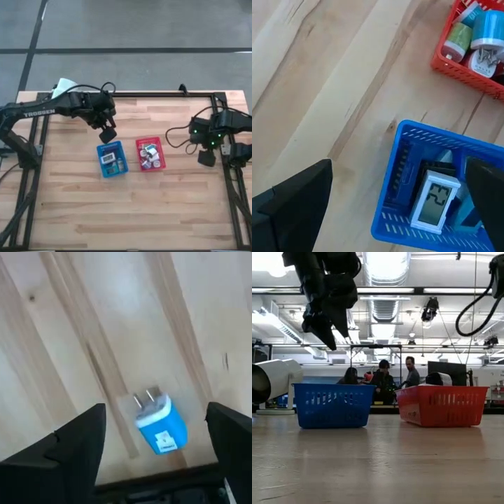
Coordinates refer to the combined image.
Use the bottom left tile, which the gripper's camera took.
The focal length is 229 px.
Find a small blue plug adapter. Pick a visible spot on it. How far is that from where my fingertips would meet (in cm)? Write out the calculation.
Where the fingertips would meet: at (162, 416), depth ≈ 10.9 cm
Small blue plug adapter: at (160, 426), depth ≈ 18.6 cm
Forward = object depth - fingertip depth = 18.6 - 10.9 = 7.7 cm
Right of the fingertips ≈ 0.6 cm
Down from the fingertips ≈ 2.0 cm
Total distance = √(forward² + right² + down²) = √(7.7² + 0.6² + 2.0²) = 8.0 cm
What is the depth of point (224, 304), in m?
0.179
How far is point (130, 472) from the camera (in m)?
0.250
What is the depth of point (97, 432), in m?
0.089
